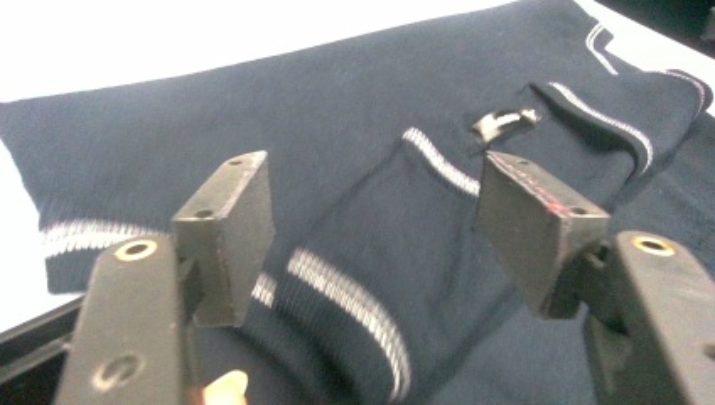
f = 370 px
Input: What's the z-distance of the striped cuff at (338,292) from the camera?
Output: 0.161 m
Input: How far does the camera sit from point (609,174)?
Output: 0.244 m
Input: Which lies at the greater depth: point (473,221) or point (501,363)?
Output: point (473,221)
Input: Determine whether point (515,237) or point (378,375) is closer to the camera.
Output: point (515,237)
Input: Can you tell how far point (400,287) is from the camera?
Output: 0.169 m
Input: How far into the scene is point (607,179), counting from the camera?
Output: 0.241 m
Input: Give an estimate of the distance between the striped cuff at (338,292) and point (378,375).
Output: 0.038 m
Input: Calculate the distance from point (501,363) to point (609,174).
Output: 0.164 m
